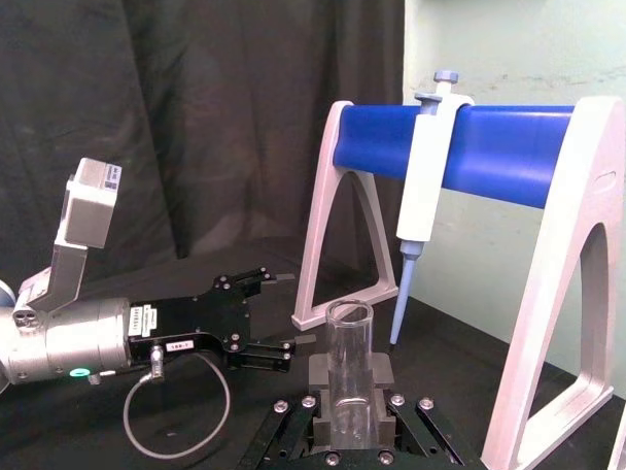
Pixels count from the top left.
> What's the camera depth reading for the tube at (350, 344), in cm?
The camera is 13.7 centimeters from the tube at (350, 344).
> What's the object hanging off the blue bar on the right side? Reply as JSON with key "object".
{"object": "pipette"}
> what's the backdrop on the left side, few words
dark fabric curtain
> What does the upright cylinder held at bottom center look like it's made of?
It looks like clear glass or transparent plastic.
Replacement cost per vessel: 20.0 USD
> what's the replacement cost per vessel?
The replacement cost is 20.0 USD per vessel.
